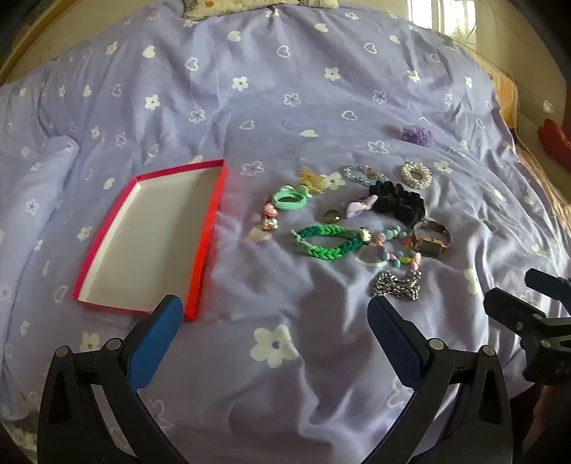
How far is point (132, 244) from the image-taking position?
0.30 m

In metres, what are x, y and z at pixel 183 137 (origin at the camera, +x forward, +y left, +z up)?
(0.466, 0.223, 0.237)

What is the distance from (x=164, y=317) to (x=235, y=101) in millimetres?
548

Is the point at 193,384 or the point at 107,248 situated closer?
the point at 193,384

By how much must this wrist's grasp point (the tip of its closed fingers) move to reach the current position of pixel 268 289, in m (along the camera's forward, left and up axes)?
(0.089, 0.006, -0.020)

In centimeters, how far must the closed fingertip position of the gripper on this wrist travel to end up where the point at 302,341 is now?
8.1

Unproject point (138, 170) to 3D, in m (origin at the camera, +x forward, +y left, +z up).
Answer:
(0.440, 0.330, 0.156)

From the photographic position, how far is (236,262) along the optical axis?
9.72 inches

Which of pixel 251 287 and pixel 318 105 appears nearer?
pixel 251 287

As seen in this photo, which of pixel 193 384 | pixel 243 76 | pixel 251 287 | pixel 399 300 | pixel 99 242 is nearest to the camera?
pixel 193 384

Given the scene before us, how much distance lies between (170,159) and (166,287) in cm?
33.0

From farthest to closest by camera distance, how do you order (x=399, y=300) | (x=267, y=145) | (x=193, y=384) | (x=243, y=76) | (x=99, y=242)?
(x=243, y=76)
(x=267, y=145)
(x=99, y=242)
(x=399, y=300)
(x=193, y=384)

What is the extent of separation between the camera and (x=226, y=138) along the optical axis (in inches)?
17.76

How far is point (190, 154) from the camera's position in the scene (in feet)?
1.47

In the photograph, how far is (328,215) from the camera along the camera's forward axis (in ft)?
0.94

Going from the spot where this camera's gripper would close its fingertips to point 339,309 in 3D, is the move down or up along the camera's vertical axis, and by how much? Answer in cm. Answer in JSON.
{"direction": "down", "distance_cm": 3.2}

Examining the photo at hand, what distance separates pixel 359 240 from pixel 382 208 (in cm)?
6.9

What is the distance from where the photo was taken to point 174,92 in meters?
0.44

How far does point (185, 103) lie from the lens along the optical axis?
461 millimetres

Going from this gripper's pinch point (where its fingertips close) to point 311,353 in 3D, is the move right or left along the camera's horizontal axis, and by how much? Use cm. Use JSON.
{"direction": "right", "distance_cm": 3.2}

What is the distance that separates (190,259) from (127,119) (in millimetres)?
491

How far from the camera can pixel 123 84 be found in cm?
38.5

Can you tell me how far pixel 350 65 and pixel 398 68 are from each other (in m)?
0.14

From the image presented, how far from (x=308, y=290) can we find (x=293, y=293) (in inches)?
0.58

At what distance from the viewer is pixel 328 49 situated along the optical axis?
416 millimetres

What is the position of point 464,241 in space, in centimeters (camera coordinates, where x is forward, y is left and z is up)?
(20.7, -24.5, -0.9)

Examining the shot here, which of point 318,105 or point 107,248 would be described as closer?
point 107,248
